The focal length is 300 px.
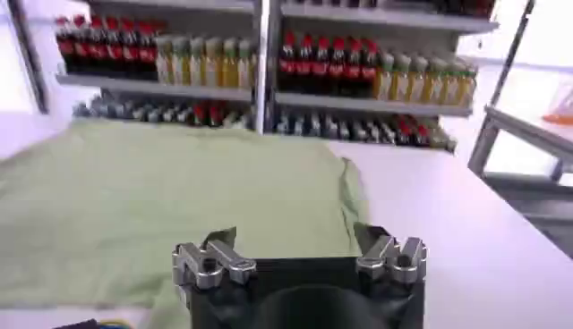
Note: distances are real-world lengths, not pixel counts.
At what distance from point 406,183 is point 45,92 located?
5.299 ft

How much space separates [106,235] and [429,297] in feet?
1.000

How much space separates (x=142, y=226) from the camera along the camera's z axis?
29.8 cm

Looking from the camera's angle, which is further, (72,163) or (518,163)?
(518,163)

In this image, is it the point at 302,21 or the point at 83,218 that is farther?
the point at 302,21

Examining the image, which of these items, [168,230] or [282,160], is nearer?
[168,230]

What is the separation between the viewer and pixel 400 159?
0.498m

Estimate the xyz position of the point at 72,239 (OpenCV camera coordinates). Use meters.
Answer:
(-0.203, 0.064, 0.274)

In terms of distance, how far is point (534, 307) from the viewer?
10.46 inches

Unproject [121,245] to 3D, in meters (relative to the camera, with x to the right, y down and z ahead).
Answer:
(-0.157, 0.070, 0.273)

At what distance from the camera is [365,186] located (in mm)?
413

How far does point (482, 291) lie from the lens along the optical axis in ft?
0.903

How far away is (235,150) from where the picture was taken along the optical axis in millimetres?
460

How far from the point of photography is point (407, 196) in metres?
0.404

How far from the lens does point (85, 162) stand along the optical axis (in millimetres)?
386

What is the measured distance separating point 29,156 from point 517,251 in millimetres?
610

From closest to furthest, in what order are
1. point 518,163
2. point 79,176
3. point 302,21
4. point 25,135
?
point 79,176
point 25,135
point 302,21
point 518,163

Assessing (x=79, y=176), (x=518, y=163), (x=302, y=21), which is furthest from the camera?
(x=518, y=163)

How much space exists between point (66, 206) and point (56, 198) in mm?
24

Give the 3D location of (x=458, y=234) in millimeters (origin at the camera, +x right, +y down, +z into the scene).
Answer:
(197, 75, 344)

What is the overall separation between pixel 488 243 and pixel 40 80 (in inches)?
68.16

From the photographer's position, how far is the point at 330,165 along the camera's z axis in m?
0.453

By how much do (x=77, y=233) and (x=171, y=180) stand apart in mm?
118
